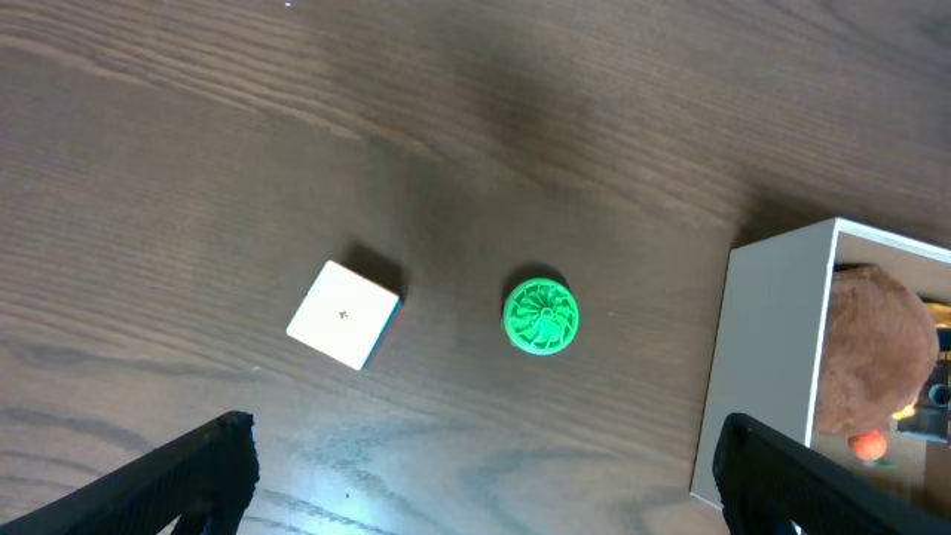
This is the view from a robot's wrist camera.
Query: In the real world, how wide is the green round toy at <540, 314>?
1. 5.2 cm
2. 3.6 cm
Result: 1
